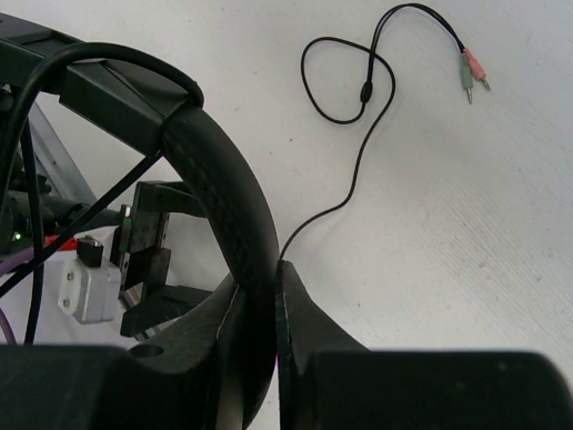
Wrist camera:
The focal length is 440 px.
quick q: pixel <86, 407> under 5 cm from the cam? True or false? true
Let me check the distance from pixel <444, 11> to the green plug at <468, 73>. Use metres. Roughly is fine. 0.07 m
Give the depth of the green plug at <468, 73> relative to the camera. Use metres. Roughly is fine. 0.42 m
